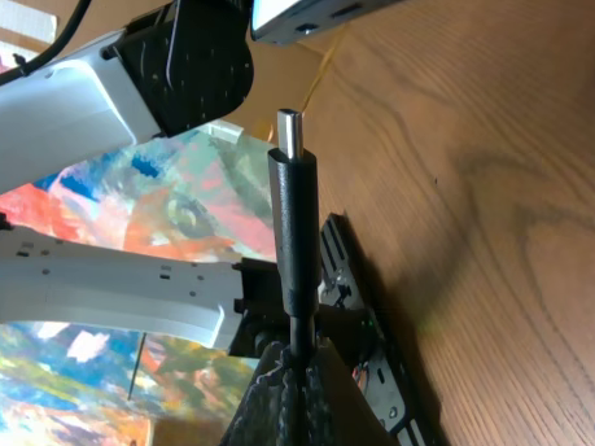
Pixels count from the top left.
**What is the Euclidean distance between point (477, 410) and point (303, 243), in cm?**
about 30.6 cm

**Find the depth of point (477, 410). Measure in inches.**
about 12.6 in

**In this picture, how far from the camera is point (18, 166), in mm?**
about 235 mm

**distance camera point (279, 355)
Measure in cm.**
about 8.2 cm

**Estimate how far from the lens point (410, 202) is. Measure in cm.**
about 46.6 cm

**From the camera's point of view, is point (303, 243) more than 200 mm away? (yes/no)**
no

